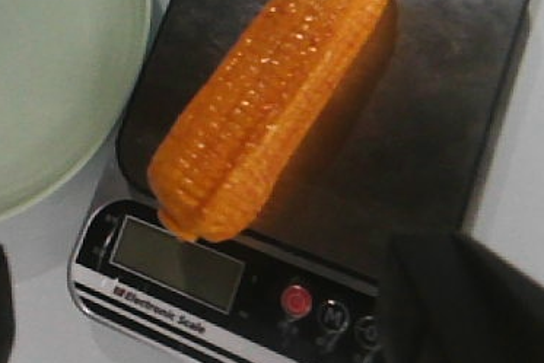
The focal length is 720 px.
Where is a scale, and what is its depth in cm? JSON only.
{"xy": [267, 308], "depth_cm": 28.4}
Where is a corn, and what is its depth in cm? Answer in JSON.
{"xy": [219, 162], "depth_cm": 24.8}
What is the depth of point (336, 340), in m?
0.275
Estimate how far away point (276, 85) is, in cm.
25.1
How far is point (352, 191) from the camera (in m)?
0.274
